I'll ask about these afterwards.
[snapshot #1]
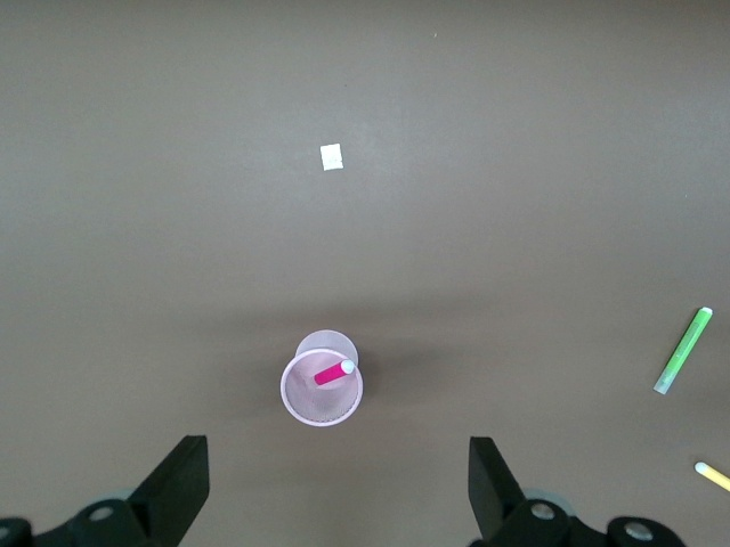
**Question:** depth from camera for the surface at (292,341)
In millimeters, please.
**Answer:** 574 millimetres

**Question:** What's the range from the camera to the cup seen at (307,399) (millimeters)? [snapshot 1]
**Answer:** 528 millimetres

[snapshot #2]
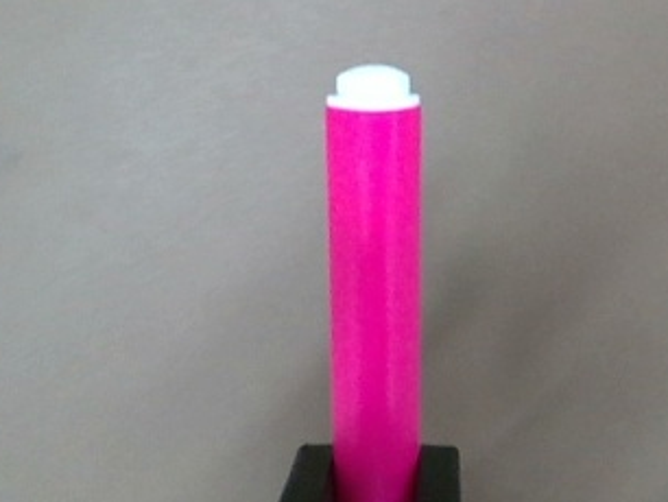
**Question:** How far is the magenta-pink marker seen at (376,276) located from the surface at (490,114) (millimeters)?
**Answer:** 226 millimetres

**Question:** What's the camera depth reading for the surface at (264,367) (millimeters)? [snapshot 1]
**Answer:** 578 millimetres

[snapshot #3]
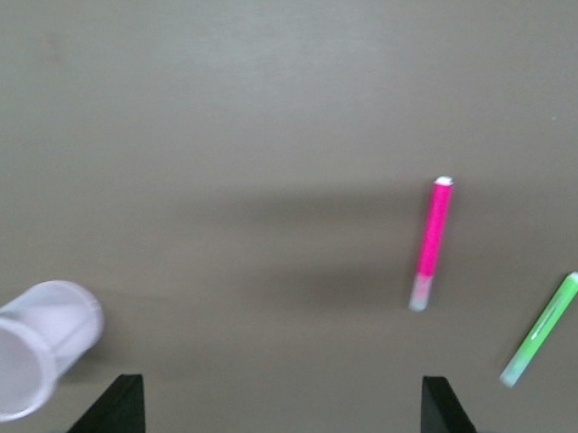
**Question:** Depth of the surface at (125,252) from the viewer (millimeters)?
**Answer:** 466 millimetres

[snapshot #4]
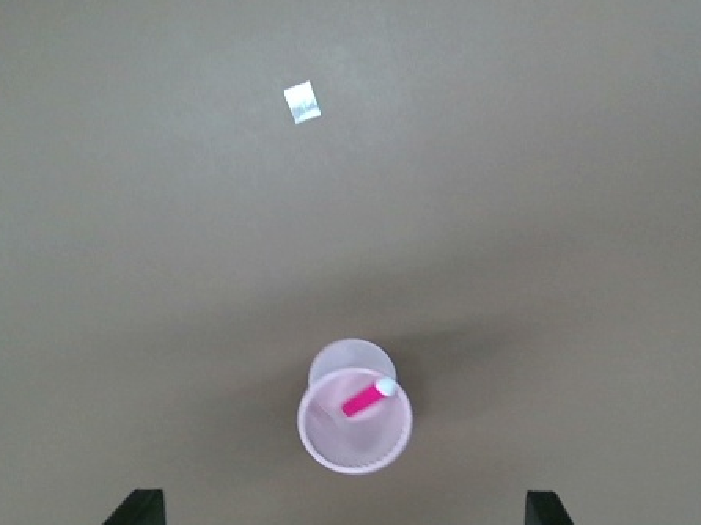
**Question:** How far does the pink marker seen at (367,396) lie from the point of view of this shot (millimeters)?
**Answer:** 504 millimetres

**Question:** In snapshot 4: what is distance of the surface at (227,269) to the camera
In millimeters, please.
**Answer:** 559 millimetres

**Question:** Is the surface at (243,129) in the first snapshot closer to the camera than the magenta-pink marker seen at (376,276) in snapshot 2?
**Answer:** no

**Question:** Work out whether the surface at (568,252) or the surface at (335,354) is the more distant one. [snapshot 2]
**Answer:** the surface at (568,252)

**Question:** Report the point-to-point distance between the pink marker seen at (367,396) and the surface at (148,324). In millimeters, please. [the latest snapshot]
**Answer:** 214 millimetres

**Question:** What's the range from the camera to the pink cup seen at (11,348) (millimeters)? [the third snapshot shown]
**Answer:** 454 millimetres

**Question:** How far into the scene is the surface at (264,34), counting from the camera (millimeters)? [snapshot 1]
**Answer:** 519 millimetres

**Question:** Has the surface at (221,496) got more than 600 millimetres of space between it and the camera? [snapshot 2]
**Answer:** no

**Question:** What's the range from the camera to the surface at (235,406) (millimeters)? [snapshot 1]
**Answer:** 584 millimetres

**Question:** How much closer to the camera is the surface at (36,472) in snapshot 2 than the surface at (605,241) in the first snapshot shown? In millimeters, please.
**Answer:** 218 millimetres

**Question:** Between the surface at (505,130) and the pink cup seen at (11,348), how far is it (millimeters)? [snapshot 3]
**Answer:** 502 millimetres

